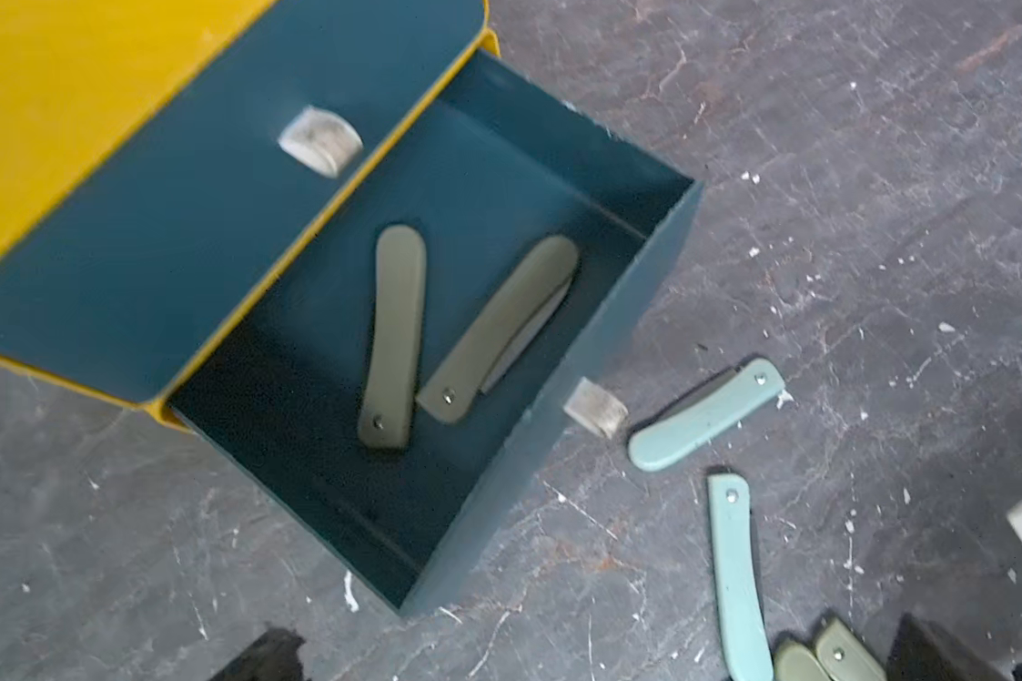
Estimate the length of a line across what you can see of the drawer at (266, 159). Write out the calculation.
Actual size ≈ 6.0 cm
Edges: (192, 81), (320, 217)
Size in the image = √((320 − 192)² + (217 − 81)²) = 187 px
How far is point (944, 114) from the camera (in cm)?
42.5
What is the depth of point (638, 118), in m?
0.424
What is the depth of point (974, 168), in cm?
40.9
